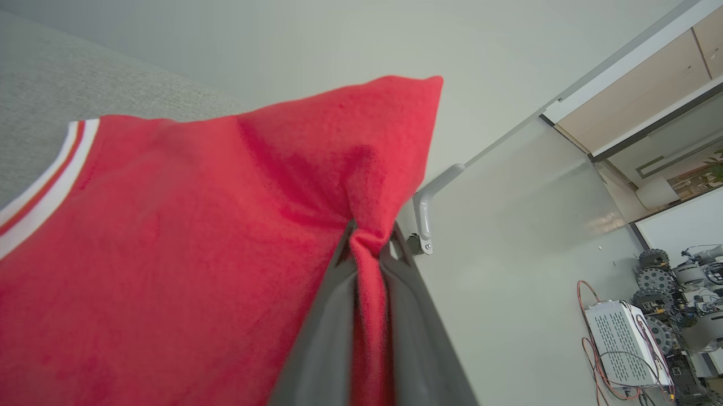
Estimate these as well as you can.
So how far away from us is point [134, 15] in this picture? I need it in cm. The camera is 38.9 cm from point [134, 15].
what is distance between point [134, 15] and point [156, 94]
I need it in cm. 29.6 cm
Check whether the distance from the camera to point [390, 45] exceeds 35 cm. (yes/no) Yes.
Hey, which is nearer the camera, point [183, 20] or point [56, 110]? Looks like point [56, 110].
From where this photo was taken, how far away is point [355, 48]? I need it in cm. It's about 47.5 cm away.
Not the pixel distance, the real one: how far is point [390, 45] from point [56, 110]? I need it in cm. That's roughly 44.0 cm.
